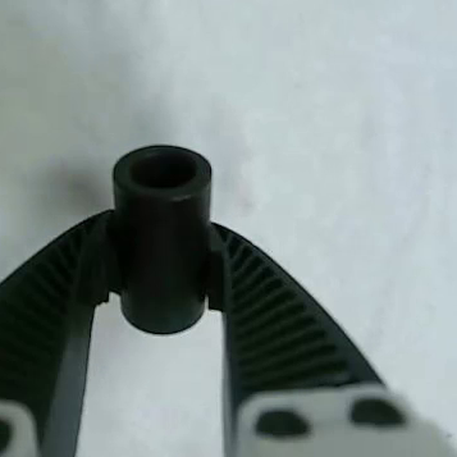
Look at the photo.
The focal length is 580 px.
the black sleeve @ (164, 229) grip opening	2.2 centimetres
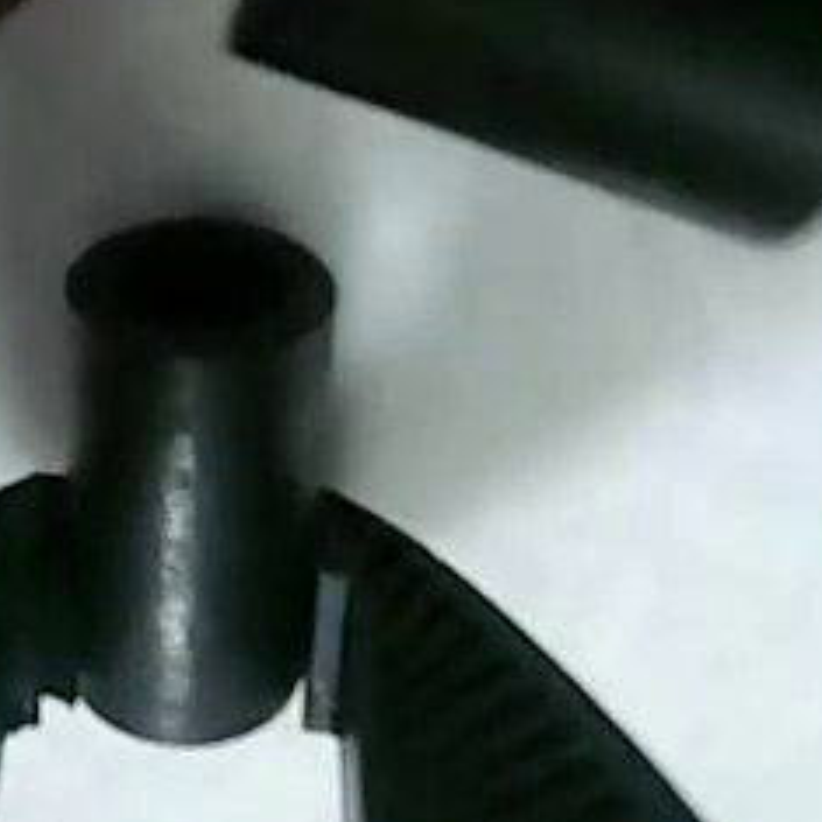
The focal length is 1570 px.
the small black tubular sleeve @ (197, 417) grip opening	1.7 centimetres
